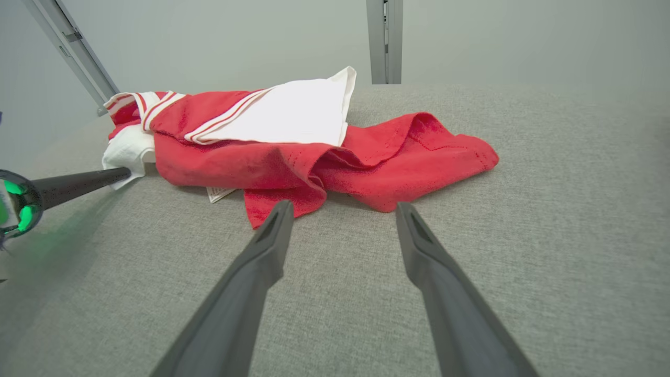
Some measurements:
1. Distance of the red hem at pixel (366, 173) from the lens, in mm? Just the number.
186
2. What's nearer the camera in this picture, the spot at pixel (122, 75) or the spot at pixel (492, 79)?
spot at pixel (492, 79)
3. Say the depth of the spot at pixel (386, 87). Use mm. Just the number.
348
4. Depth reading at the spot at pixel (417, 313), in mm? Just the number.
133
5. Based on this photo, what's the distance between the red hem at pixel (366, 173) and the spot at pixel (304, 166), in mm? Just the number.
55
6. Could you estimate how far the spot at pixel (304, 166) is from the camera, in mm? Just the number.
150
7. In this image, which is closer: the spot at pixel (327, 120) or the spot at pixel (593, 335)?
spot at pixel (593, 335)
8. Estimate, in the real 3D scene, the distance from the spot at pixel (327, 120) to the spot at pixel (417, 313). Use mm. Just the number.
155
